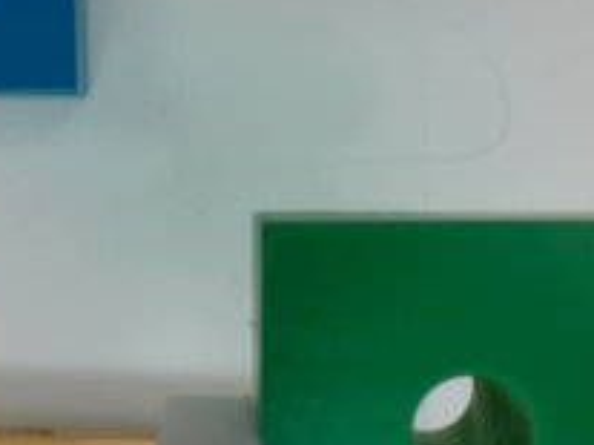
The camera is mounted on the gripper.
- Give the depth of the spot at column 156, row 337 relative to the camera. Tell me briefly.
- Roughly 0.305 metres from the viewpoint.
- Say the depth of the spot at column 87, row 165. Tell me briefly.
- Its depth is about 0.298 metres.
- Can you measure the spot at column 259, row 156 to the spot at column 87, row 165? Tell me briefly.
- Roughly 0.059 metres in a straight line.
- Distance of the spot at column 363, row 27 from the lens? Tell me briefly.
- About 0.303 metres.
